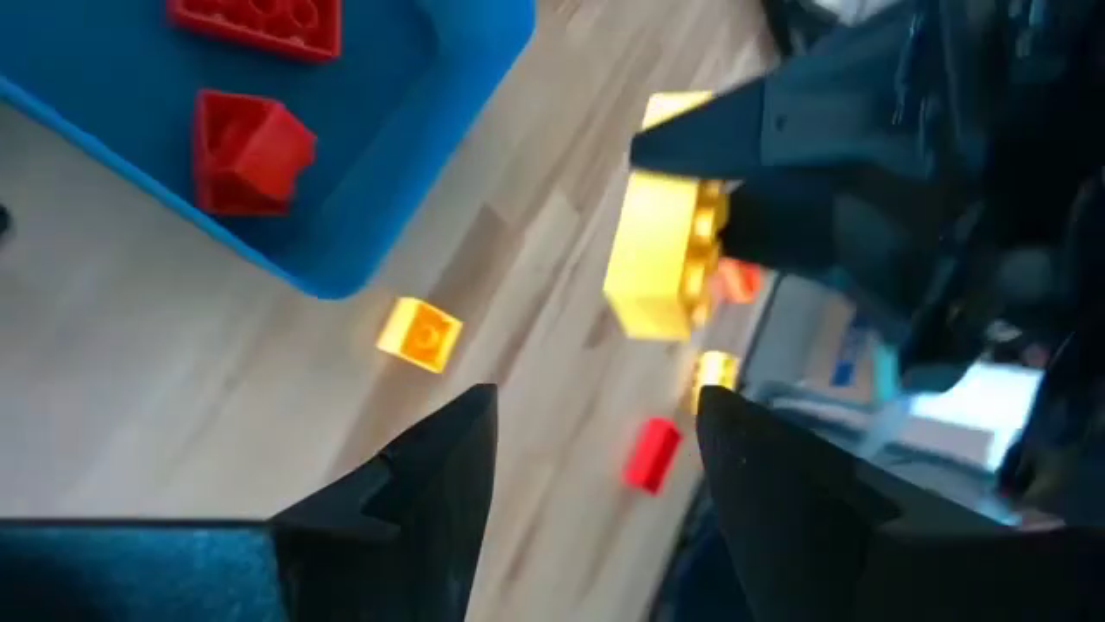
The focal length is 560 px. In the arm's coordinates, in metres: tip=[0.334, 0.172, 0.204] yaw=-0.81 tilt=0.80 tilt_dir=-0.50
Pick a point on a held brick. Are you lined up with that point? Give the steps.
Held brick: pixel (665, 260)
Spot straight below the gripper: (253, 317)
Gap right in the picture ≈ 0.048 m
Gap up in the picture ≈ 0.029 m
Picture right, in the arm's axes = (cos(yaw), sin(yaw)) = (cos(-0.81), sin(-0.81)) = (0.689, -0.724)
Picture up, in the arm's axes = (-sin(yaw), cos(yaw)) = (0.724, 0.689)
Move = gap right × picture right + gap up × picture up = 0.048 × (0.689, -0.724) + 0.029 × (0.724, 0.689) = (0.054, -0.015) m
Goal = tip + move = (0.334, 0.172) + (0.054, -0.015) = (0.388, 0.157) m
Distance to move = √(0.054² + (-0.015)²) = 0.056 m
Lined up (within 0.02 m)? 0.056 ≥ 0.02, so no
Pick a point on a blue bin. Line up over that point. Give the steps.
Blue bin: pixel (415, 104)
Spot straight below the gripper: (253, 317)
Gap right in the picture ≈ 0.088 m
Gap up in the picture ≈ 0.112 m
Picture right, in the arm's axes = (cos(yaw), sin(yaw)) = (cos(-0.81), sin(-0.81)) = (0.689, -0.724)
Picture up, in the arm's axes = (-sin(yaw), cos(yaw)) = (0.724, 0.689)
Move = gap right × picture right + gap up × picture up = 0.088 × (0.689, -0.724) + 0.112 × (0.724, 0.689) = (0.142, 0.013) m
Goal = tip + move = (0.334, 0.172) + (0.142, 0.013) = (0.476, 0.185) m
Distance to move = √(0.142² + 0.013²) = 0.143 m
Lined up already (within 0.02 m)? 0.143 ≥ 0.02, so no
